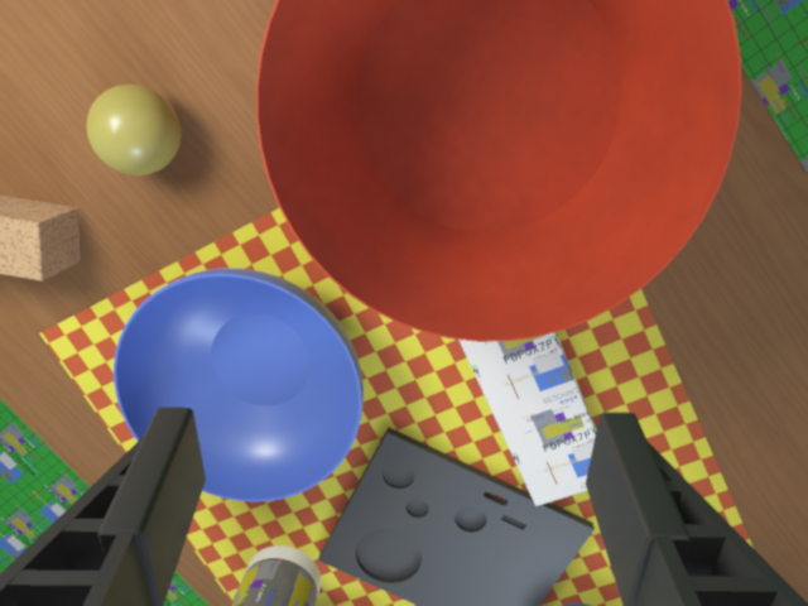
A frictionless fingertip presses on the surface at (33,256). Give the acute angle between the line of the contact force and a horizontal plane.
88°.
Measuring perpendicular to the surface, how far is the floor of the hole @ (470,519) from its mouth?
5mm.
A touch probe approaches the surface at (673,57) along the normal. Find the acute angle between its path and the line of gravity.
76°.
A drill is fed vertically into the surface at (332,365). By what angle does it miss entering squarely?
31°.
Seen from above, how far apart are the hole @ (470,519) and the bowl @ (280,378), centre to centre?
207mm.
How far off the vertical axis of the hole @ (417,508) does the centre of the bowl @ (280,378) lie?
171mm.
